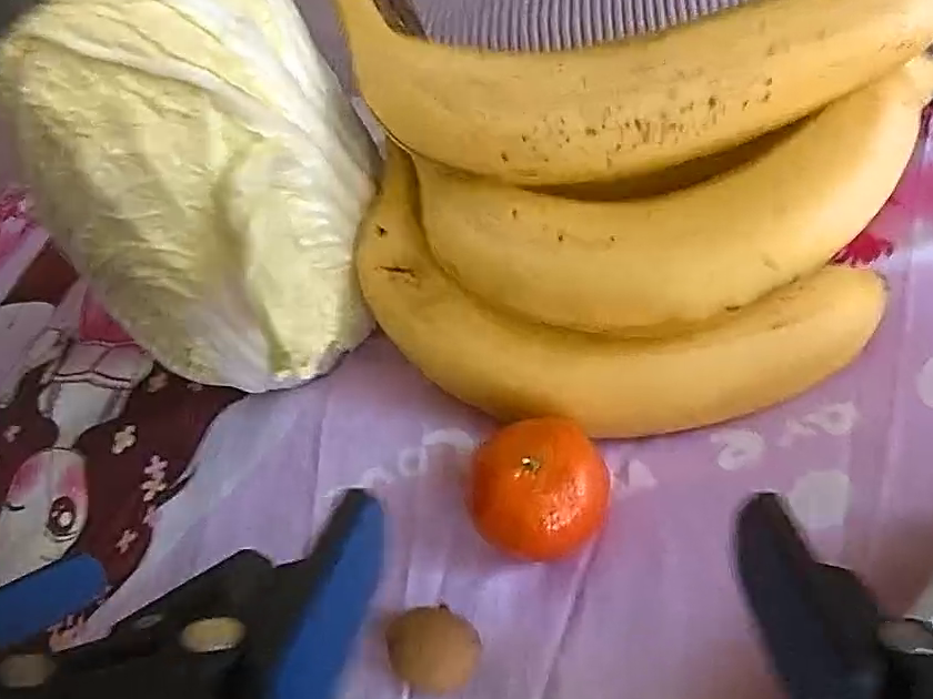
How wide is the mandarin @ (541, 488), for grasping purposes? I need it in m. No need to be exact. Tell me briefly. The real width of the mandarin @ (541, 488) is roughly 0.04m.
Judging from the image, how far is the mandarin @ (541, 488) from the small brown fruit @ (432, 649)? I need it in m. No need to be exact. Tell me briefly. A string stretched from the mandarin @ (541, 488) to the small brown fruit @ (432, 649) would measure 0.05m.
